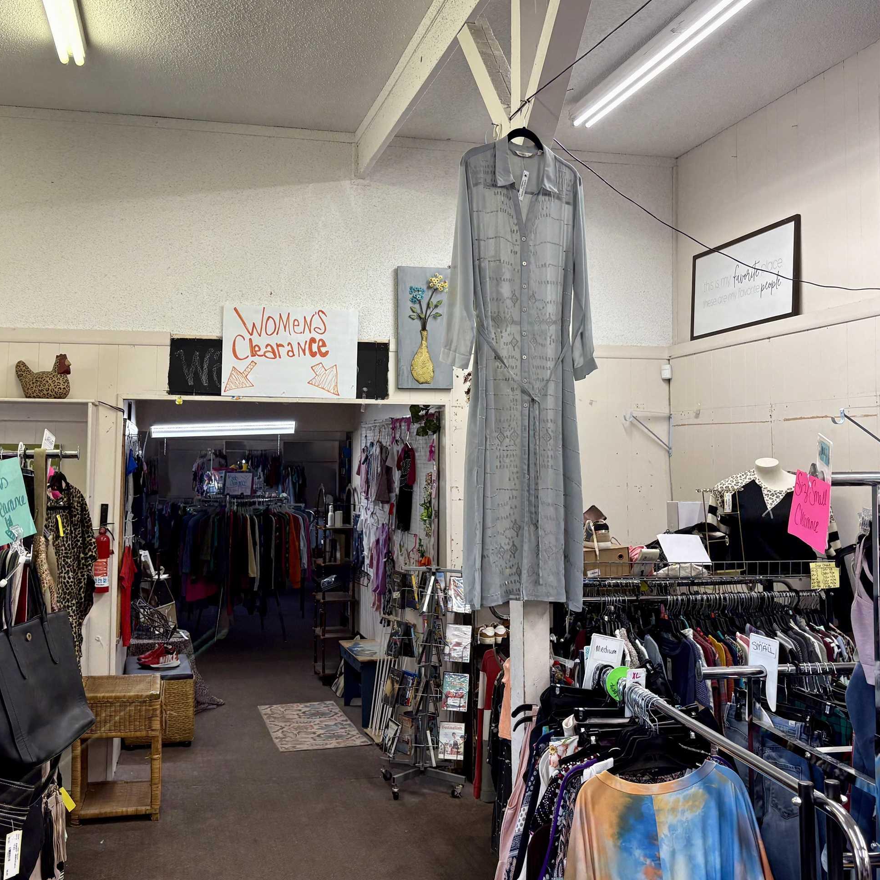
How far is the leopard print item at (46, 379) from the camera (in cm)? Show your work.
Endpoints: (17, 377), (69, 377)
Actual size ≈ 27.1 cm
Apparent size = 69 − 17 = 52 px
Focal length ≈ 1050 px
Distance from the camera = focal length × actual size / apparent size = 1050 × 27.1 / 52 = 547.2 cm
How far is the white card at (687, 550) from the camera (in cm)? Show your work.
Endpoints: (657, 535), (710, 562)
Actual size ≈ 25.0 cm
Apparent size = √((710 − 657)² + (562 − 535)²) = 59 px
Distance from the camera = focal length × actual size / apparent size = 1050 × 25.0 / 59 = 444.9 cm
